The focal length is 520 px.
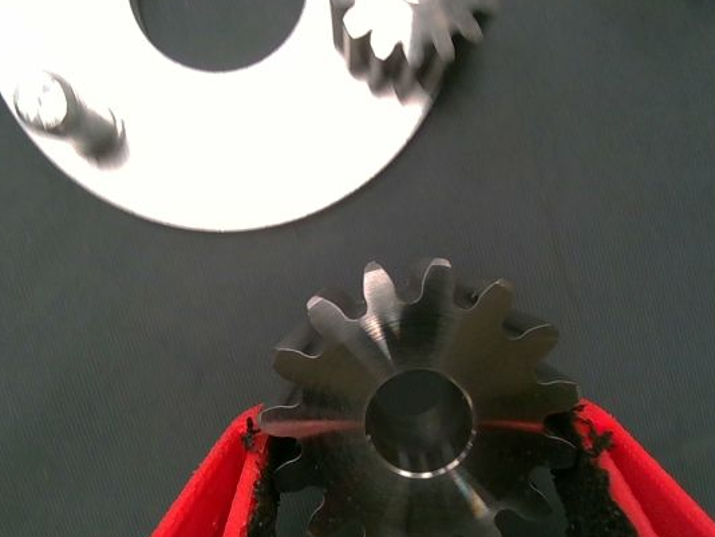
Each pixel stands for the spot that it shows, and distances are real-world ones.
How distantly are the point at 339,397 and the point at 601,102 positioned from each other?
0.441 feet

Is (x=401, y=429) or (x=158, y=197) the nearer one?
(x=401, y=429)

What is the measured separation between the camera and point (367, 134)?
0.153m

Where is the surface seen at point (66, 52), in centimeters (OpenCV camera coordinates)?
(-8.2, -6.0, 14.7)

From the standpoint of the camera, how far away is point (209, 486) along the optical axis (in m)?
0.071

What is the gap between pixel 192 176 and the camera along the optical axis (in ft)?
0.500

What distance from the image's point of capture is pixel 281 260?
0.159m

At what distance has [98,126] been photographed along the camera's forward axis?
0.470 ft

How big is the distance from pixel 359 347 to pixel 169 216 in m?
0.100

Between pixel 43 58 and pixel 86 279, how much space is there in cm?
6.3

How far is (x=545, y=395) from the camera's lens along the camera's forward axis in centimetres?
7.7

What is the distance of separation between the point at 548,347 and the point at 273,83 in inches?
4.37

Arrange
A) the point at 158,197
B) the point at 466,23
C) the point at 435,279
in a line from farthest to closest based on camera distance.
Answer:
the point at 158,197 → the point at 466,23 → the point at 435,279

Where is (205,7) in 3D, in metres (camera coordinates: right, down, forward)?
(-0.044, -0.076, 0.151)

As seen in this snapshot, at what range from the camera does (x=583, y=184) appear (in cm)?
16.1

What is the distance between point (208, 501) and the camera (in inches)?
2.76

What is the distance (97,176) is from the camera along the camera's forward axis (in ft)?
0.501

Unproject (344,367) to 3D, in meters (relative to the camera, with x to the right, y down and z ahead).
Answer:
(-0.002, 0.015, 0.077)

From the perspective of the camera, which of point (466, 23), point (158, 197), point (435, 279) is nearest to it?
point (435, 279)

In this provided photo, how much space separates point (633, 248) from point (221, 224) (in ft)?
0.421

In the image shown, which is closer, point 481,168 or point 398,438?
point 398,438

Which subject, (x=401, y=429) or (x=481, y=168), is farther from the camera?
(x=481, y=168)

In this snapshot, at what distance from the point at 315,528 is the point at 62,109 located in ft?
0.392
